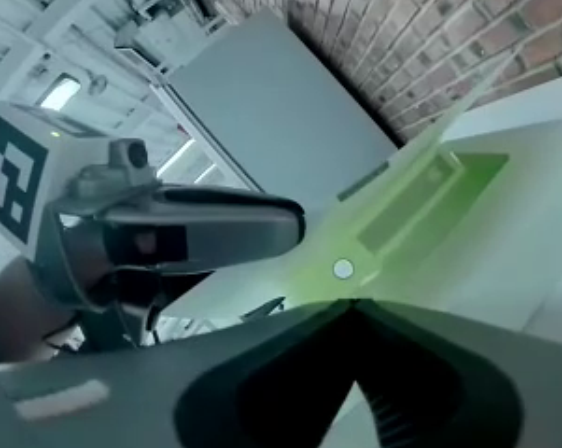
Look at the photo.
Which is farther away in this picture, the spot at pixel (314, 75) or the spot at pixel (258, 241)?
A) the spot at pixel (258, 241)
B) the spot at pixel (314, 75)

B

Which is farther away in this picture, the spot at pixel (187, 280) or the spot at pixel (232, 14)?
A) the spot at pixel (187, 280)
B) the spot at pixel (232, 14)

B

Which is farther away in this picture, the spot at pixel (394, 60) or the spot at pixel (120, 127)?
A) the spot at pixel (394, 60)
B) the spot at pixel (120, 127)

B

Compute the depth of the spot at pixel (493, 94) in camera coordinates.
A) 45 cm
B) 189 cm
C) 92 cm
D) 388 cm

A

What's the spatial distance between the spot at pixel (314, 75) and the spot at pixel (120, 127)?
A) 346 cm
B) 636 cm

A

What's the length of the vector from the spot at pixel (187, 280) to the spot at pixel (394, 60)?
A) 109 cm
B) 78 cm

B

